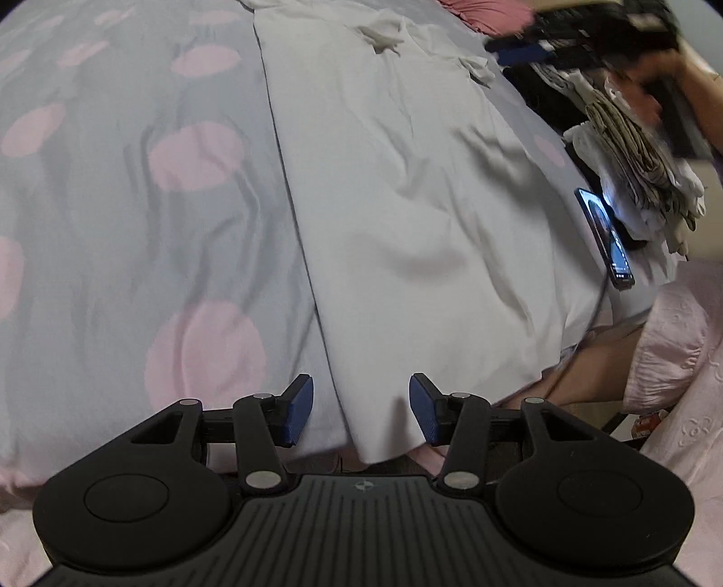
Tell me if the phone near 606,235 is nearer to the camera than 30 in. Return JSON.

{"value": true}

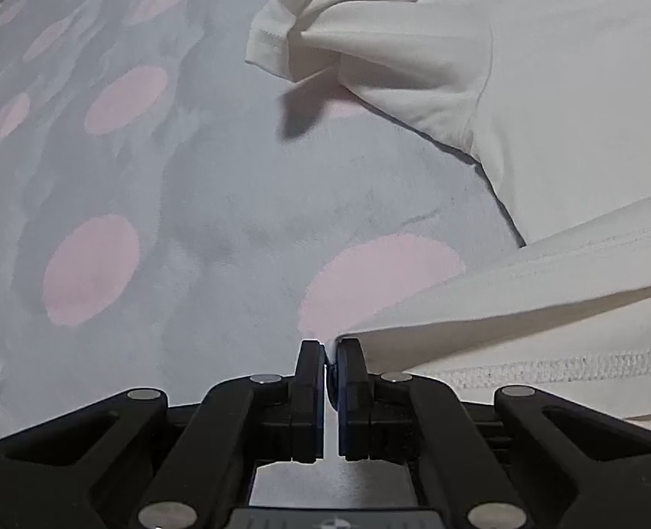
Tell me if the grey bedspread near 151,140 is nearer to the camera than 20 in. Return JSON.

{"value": true}

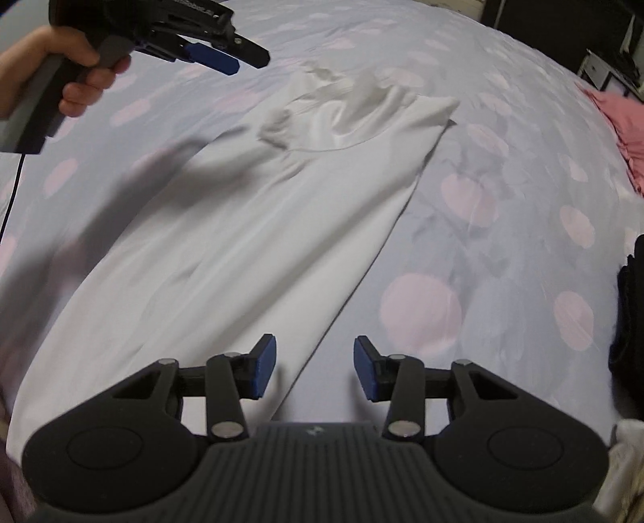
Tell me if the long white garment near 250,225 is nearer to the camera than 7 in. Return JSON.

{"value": false}

